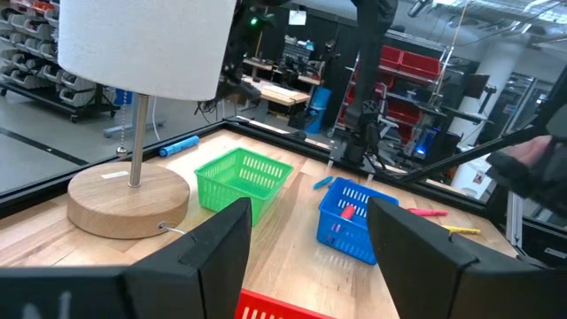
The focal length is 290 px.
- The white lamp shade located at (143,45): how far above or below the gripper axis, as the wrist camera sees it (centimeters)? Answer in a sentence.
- Moving 6.7 cm up aligns it.
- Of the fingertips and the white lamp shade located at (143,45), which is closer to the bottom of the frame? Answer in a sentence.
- The fingertips are closer to the bottom edge than the white lamp shade located at (143,45).
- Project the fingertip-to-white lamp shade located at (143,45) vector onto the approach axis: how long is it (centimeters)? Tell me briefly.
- 18.5 cm more.
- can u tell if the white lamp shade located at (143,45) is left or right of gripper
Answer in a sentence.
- For the white lamp shade located at (143,45), it's left.
